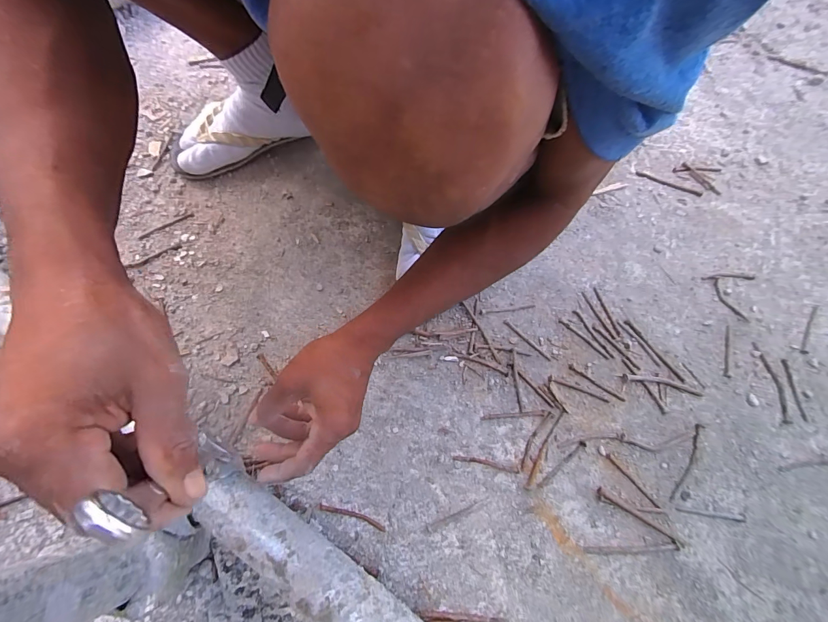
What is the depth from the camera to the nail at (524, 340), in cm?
46.8
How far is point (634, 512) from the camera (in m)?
0.396
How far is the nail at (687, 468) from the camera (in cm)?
42.2
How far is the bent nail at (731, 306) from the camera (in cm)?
50.1
